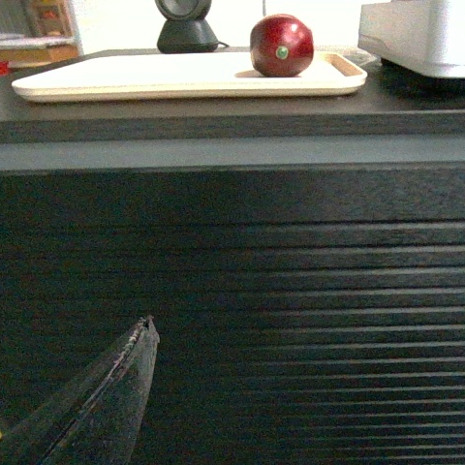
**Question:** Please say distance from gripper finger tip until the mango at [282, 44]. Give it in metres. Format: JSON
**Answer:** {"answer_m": 0.308}

